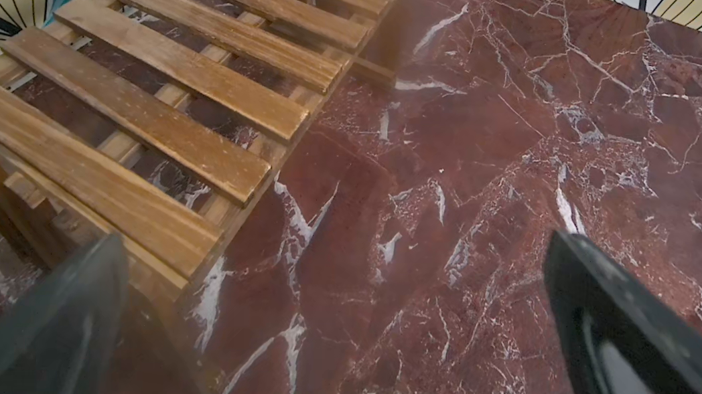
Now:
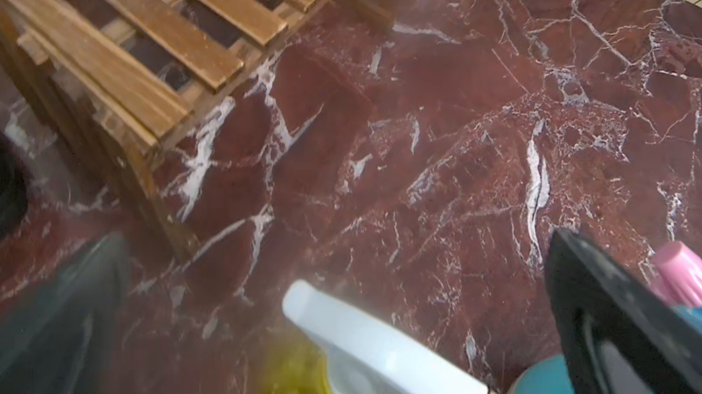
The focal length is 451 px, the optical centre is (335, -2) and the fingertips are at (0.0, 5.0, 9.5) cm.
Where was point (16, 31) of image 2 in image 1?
[2, 170]
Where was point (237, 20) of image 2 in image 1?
[253, 114]
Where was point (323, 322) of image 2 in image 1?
out of view
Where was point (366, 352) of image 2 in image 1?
out of view
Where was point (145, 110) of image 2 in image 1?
[167, 245]
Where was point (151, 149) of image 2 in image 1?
[182, 293]
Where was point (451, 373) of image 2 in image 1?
out of view
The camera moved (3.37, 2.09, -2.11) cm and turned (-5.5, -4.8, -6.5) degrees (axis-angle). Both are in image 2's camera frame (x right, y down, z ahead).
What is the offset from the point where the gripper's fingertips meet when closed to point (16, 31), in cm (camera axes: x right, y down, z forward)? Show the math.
Same point in image 1: (2, 170)
Lens distortion: small, but non-square pixels can throw off triangulation
Depth by eye ≈ 27.3 cm
Right of the camera ≈ -19.4 cm
Down from the camera ≈ 1.8 cm
Offset = (right, down, depth) − fingertips = (-19.4, 1.8, 27.3) − (0.0, 5.0, 9.5) = (-19.4, -3.2, 17.8) cm
Between the fingers? no
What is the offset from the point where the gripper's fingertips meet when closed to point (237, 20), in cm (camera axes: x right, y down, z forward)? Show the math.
Same point in image 1: (253, 114)
Lens distortion: small
Without the rotation = (253, 114) rotated by (5.5, 4.8, 6.5) degrees = (283, 60)
Shift in x = 283 − 237 = 46 px
Pixels from centre = 283 − 335 = -52 px
Depth = (focal length × move right − pixels from centre × move ahead) ÷ shift = (451 × 3.37 − (-52) × (-2.11)) ÷ 46 = (1519.87 − 109.72) ÷ 46 = 1410.15 ÷ 46 = 30.7 cm
Right of the camera = (x − centre x) × depth ÷ focal length = (237 − 335) × 30.7 ÷ 451 = -6.7 cm
Down from the camera = (y − centre y) × depth ÷ focal length = (20 − (-2)) × 30.7 ÷ 451 = 1.5 cm
Offset = (right, down, depth) − fingertips = (-6.7, 1.5, 30.7) − (0.0, 5.0, 9.5) = (-6.7, -3.5, 21.2) cm
Between the fingers? no
